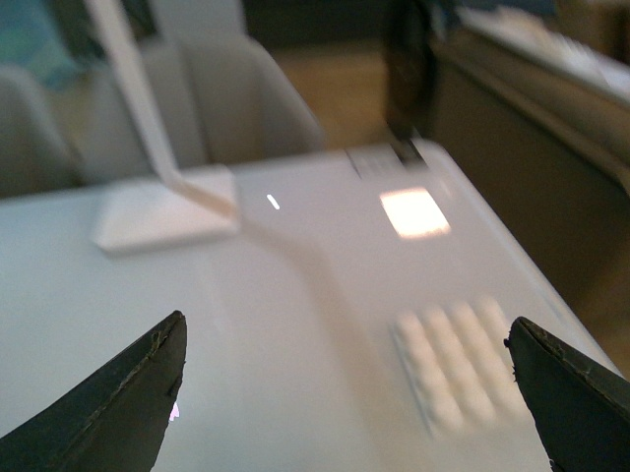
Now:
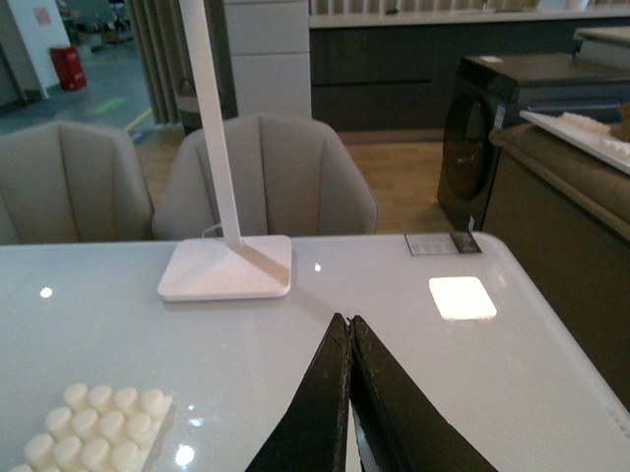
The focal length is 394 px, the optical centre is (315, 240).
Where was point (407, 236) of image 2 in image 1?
[351, 155]
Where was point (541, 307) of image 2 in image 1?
[487, 212]
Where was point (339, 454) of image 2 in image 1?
on the gripper
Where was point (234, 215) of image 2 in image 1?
[168, 153]
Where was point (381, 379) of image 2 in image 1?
on the gripper
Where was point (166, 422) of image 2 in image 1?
hidden
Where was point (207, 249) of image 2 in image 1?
[144, 193]
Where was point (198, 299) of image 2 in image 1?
[143, 247]
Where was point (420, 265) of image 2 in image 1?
[370, 185]
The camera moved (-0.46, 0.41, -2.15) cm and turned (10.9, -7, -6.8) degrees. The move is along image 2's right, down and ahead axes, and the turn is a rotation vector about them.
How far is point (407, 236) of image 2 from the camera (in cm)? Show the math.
In image 1: (351, 155)
Lens distortion: small
Corrected for the turn = (351, 155) rotated by (-10.9, 7, 6.8) degrees = (404, 238)
Disparity in x = 404 - 407 = -3 px, too small to triangulate
Estimated depth ≈ 82.3 cm
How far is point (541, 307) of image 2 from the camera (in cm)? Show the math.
In image 1: (487, 212)
Lens distortion: small
Corrected for the turn = (487, 212) rotated by (-10.9, 7, 6.8) degrees = (548, 313)
Disparity in x = 548 - 541 = 7 px, too small to triangulate
Estimated depth ≈ 63.6 cm
